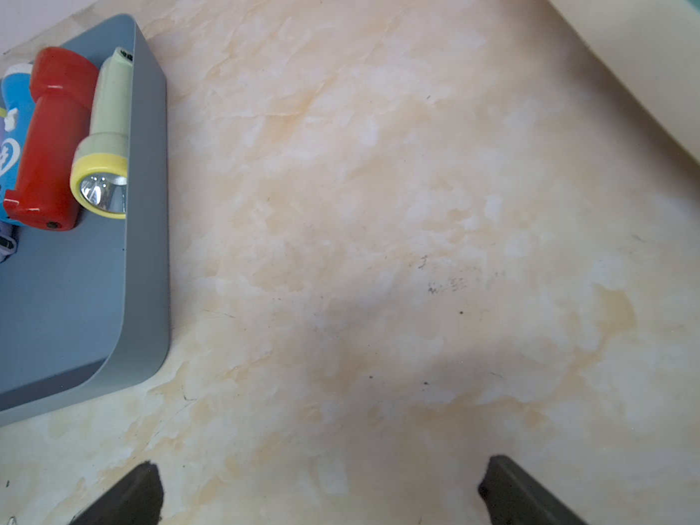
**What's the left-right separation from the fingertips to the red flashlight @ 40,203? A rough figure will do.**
Something like 8 inches to the left.

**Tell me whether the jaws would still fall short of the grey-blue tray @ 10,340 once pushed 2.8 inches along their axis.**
Yes

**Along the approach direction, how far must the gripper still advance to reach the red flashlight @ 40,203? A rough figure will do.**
Estimated 6 inches.

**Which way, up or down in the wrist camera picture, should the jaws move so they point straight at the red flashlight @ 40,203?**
Go up.

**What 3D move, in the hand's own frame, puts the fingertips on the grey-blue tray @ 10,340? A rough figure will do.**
Move the gripper 9 inches to the left, 2 inches down and 5 inches forward.

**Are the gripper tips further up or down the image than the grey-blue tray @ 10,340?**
The gripper tips are further down in the image.

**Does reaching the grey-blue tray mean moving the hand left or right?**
It's left for the grey-blue tray.

